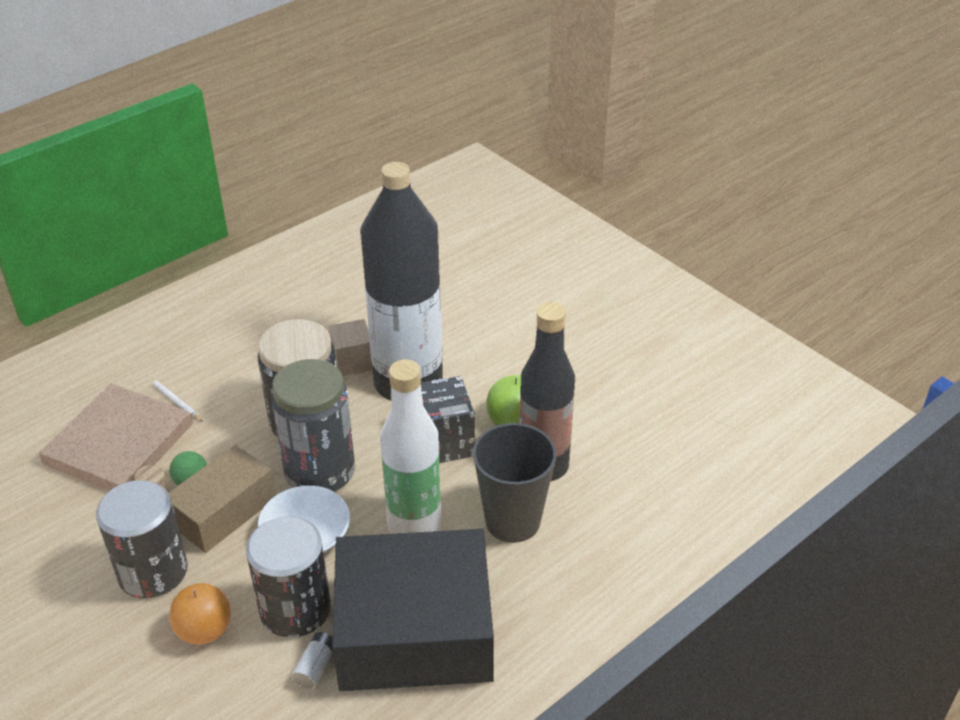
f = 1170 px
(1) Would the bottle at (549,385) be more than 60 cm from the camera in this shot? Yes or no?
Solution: Yes
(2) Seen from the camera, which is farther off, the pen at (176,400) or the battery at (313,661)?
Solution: The pen
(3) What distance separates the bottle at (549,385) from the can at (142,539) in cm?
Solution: 44.4 cm
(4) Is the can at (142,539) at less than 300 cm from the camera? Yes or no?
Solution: Yes
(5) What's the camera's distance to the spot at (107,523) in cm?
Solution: 116.1 cm
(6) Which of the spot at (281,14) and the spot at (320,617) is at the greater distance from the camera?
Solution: The spot at (281,14)
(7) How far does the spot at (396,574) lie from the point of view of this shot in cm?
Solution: 115.7 cm
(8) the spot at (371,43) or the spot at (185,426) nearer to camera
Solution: The spot at (185,426)
